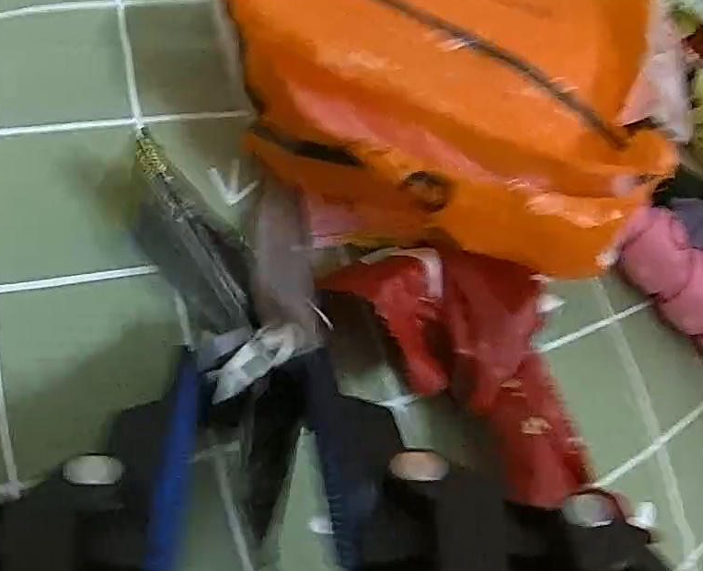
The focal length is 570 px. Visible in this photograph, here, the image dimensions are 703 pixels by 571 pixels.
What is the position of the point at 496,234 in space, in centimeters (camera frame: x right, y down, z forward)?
(3.5, -1.2, 13.4)

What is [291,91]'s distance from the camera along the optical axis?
0.420 ft

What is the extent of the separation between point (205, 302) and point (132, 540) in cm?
7.3

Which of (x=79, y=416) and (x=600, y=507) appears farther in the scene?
(x=79, y=416)

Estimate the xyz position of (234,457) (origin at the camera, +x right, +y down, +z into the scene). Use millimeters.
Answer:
(-27, 42, 129)

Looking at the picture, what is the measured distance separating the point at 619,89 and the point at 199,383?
0.451 ft

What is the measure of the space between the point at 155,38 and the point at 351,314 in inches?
4.43

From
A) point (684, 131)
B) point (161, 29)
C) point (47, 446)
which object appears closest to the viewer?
point (47, 446)

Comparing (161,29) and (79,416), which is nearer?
(79,416)

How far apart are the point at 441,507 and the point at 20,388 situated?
0.327 ft

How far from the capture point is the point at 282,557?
126 millimetres

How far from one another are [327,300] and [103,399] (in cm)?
6.5

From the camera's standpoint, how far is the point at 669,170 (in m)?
0.14

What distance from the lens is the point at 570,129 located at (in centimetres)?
13.5

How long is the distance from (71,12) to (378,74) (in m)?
0.12

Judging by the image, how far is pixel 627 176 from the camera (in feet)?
0.43

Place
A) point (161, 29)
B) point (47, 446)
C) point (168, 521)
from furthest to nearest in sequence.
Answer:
point (161, 29) > point (47, 446) > point (168, 521)

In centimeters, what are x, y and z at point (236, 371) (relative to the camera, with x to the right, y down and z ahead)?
(-2.3, 1.7, 11.2)

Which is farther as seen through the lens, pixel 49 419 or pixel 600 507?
pixel 49 419

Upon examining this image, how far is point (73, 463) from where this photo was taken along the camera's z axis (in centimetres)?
7.4

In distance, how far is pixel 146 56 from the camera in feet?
0.55

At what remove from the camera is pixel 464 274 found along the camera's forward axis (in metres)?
0.14

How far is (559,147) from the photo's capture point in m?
0.13
